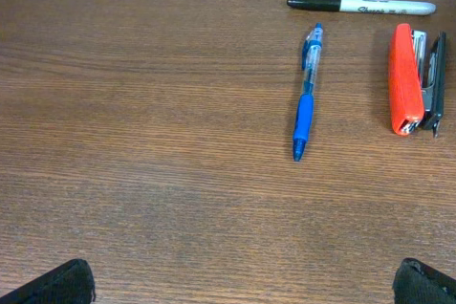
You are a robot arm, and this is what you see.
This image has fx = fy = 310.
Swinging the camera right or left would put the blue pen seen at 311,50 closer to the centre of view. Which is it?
Right.

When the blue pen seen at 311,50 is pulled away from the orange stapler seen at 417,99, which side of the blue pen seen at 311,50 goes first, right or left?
Left.

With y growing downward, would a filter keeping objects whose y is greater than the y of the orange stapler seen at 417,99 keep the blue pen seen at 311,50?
No.

